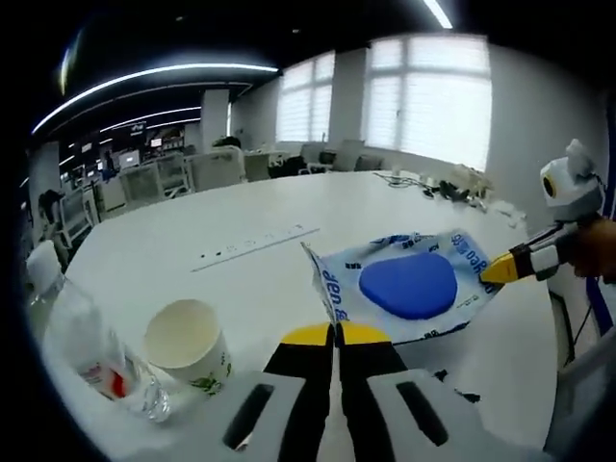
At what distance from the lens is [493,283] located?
0.164 meters

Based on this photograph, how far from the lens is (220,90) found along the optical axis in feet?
12.974

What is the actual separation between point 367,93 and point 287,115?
6.848ft

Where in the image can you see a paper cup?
(187, 345)

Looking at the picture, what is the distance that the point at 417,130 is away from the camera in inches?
79.87

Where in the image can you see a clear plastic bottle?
[86, 347]

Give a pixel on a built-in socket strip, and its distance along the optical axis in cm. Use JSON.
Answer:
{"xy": [255, 246], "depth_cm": 38.6}

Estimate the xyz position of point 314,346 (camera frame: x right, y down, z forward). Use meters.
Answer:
(-0.006, 0.048, 0.081)

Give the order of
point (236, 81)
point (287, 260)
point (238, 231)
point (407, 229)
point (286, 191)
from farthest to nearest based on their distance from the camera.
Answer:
point (236, 81)
point (286, 191)
point (407, 229)
point (238, 231)
point (287, 260)

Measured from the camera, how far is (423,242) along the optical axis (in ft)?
0.744

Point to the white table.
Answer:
(143, 279)

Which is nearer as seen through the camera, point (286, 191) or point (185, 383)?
point (185, 383)

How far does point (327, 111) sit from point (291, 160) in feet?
4.353

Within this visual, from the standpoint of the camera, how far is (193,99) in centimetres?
390.8

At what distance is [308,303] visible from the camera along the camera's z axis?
0.867ft

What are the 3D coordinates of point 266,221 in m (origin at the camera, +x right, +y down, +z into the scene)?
(-0.159, -0.039, 0.499)

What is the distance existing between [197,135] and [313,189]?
6.104 meters

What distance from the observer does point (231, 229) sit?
1.464ft

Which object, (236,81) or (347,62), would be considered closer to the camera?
(347,62)

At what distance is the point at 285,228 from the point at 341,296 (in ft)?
1.110

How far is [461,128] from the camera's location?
1631 millimetres
